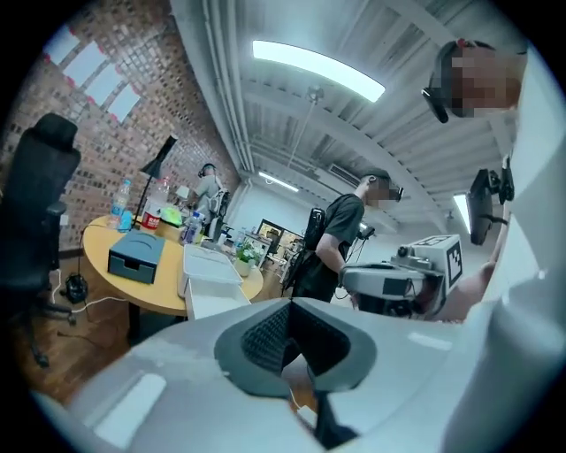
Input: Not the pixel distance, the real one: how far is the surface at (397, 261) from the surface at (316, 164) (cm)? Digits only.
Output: 306.2
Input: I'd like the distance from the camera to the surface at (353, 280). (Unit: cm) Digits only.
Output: 13.4
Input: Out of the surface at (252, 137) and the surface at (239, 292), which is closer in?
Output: surface at (239, 292)
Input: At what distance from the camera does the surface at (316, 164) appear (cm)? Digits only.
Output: 279.7
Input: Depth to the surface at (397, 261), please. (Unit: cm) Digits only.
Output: 17.3
